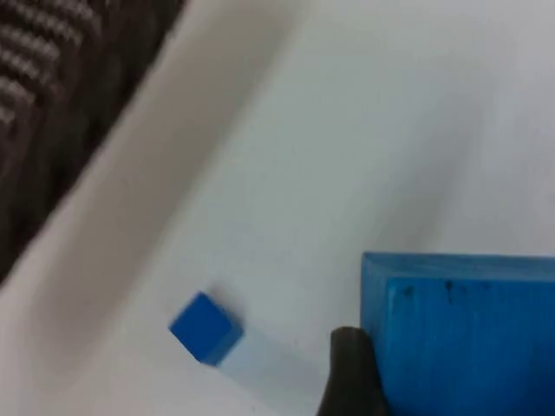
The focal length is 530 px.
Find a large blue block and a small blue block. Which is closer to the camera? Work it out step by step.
Large blue block: pixel (460, 325), depth ≈ 8.9 cm
Small blue block: pixel (205, 328), depth ≈ 31.0 cm
Compare the depths: 8.9 < 31.0
Answer: large blue block
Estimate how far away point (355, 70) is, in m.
0.387
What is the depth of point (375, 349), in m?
0.102
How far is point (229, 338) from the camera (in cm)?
31.5
